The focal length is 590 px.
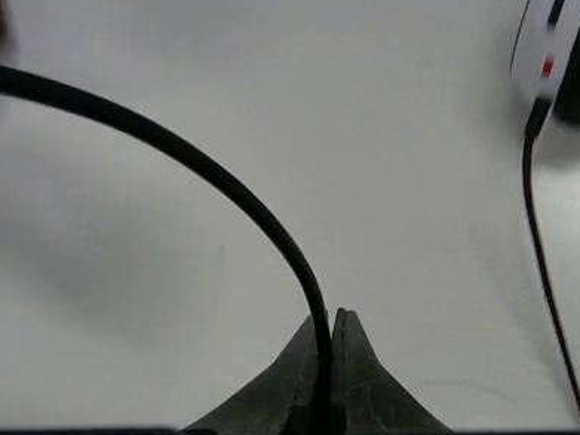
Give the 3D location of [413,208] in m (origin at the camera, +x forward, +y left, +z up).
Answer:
(0.376, -0.080, 0.006)

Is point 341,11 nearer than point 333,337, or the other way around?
point 333,337

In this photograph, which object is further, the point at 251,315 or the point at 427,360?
the point at 251,315

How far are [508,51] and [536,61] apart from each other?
0.289ft

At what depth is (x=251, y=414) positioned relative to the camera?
8.3 centimetres

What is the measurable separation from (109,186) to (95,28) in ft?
0.446

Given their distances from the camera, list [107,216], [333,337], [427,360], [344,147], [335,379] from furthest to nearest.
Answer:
[107,216], [344,147], [427,360], [333,337], [335,379]

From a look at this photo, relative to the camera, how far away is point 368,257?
38.1 cm

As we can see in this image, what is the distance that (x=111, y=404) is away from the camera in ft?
1.415

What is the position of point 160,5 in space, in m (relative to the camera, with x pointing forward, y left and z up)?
(0.485, 0.101, 0.167)

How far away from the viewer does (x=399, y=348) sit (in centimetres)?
36.1

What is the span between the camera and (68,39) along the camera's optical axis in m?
0.514

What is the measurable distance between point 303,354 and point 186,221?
33.6 cm

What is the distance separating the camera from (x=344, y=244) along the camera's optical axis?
0.389m

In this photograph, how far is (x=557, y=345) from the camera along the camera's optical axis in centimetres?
32.7

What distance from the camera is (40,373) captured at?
0.460 metres

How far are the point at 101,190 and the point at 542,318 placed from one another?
1.099ft

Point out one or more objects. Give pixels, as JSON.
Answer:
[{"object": "thin black cable", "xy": [174, 149]}]
